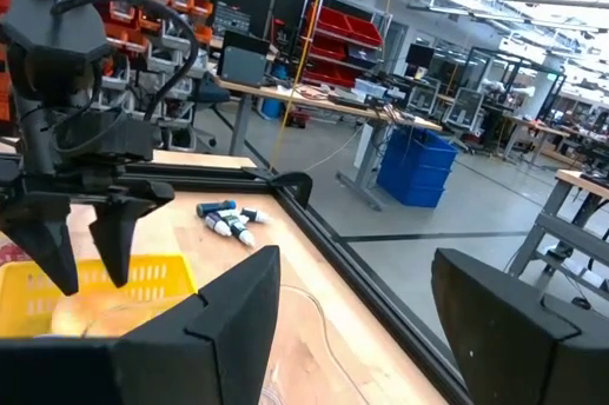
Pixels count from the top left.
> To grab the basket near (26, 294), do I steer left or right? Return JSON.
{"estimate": "left"}
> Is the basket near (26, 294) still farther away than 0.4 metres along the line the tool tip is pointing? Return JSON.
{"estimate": false}
